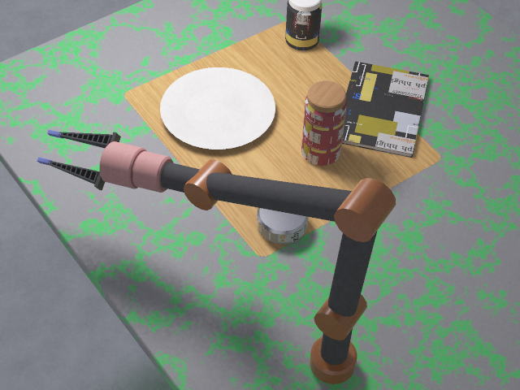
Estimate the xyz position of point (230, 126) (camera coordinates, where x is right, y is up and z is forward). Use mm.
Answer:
(-54, 125, 1703)

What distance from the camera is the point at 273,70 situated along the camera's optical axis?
1.806 metres

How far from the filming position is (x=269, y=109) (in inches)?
67.65

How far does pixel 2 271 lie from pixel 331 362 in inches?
49.91

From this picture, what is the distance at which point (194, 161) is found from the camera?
5.423ft

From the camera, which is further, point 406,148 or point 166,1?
point 166,1

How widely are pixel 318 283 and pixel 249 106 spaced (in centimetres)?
40.4

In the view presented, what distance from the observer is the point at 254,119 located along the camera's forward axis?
1708mm

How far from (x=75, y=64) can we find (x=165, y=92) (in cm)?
20.0

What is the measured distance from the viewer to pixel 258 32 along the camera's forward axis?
1.874 metres

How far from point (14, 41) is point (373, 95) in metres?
1.555

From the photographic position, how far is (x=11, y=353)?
2224mm

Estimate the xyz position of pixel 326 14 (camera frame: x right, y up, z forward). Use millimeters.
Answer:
(136, 370, 1915)

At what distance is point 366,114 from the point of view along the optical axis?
67.70 inches

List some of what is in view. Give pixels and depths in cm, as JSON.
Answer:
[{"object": "book", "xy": [383, 109], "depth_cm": 173.0}, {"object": "jar", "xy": [323, 123], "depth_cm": 156.2}]

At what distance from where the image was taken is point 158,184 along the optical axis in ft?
4.546

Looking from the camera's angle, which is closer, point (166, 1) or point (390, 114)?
point (390, 114)

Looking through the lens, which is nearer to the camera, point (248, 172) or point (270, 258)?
point (270, 258)
